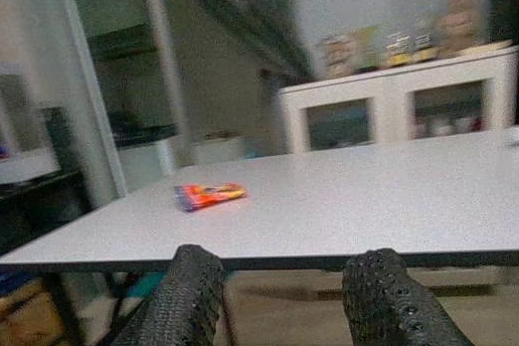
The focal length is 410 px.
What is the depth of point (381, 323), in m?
0.079
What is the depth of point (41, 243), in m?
0.738
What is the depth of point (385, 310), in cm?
7.7
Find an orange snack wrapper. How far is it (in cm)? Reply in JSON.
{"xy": [209, 194], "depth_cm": 76.8}
